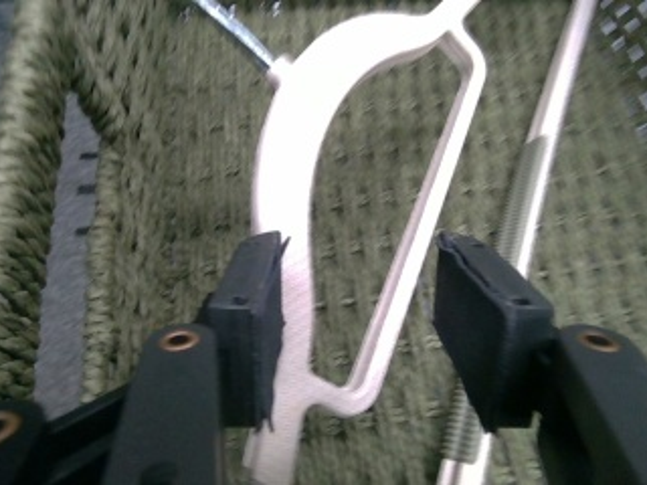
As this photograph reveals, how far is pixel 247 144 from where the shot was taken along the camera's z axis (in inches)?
8.51

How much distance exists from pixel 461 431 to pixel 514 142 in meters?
0.143

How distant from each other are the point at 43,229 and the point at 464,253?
8.2cm

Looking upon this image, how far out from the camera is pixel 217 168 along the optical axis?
211mm

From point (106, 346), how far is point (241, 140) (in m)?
0.131

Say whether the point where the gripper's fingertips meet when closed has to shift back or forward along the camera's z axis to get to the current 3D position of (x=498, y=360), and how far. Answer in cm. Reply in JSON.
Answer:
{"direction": "back", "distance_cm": 3.9}

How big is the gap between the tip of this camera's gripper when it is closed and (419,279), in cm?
9.0

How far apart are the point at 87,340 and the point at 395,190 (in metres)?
0.146

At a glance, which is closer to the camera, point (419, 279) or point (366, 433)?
point (366, 433)

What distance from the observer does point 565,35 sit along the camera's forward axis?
0.248 metres

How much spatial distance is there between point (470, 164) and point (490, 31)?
9.3 centimetres

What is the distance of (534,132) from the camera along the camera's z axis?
225 millimetres

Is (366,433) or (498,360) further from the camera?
(366,433)

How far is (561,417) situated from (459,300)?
0.028 metres

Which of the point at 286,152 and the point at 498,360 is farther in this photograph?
the point at 286,152

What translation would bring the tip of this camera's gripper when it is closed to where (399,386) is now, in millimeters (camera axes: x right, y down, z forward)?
(23, 51, 63)

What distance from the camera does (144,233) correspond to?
0.159 metres

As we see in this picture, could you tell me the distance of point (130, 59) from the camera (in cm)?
15.6

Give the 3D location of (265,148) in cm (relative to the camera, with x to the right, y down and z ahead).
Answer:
(-1.7, -2.7, 12.5)

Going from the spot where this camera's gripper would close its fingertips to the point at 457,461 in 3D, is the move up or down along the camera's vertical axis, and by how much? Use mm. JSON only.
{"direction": "down", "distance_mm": 74}

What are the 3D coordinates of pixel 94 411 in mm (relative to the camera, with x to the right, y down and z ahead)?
(-33, 24, 62)

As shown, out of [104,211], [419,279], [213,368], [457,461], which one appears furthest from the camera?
[419,279]

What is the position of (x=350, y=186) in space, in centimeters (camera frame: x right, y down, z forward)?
(1.3, -2.6, 21.0)

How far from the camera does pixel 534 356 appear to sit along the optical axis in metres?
0.073

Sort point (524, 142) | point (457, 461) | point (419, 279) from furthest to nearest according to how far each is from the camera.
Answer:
1. point (524, 142)
2. point (419, 279)
3. point (457, 461)

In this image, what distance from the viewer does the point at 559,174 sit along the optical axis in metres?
0.220

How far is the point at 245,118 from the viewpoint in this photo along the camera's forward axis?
0.729 feet
